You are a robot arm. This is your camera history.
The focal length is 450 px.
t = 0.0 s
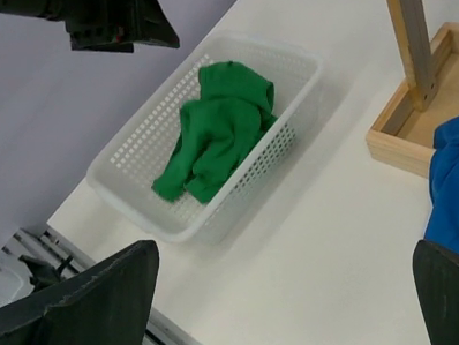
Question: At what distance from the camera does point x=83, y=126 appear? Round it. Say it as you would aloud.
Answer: thirty-seven inches

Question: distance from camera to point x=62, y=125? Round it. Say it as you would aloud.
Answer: thirty-six inches

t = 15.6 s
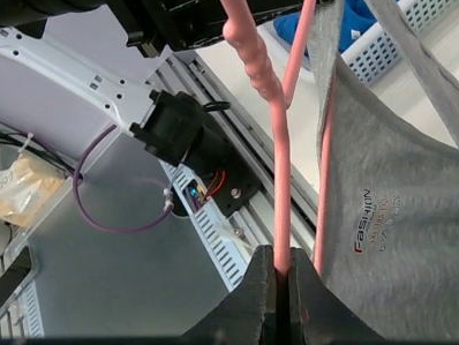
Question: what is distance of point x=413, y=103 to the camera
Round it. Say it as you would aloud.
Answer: twenty inches

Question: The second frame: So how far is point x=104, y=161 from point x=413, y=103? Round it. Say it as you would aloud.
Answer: twenty-three inches

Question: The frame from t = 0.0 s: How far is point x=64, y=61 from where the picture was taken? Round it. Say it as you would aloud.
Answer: thirty-four inches

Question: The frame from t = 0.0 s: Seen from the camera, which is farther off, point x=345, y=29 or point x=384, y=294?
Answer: point x=345, y=29

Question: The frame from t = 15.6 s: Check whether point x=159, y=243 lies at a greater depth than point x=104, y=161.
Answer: no

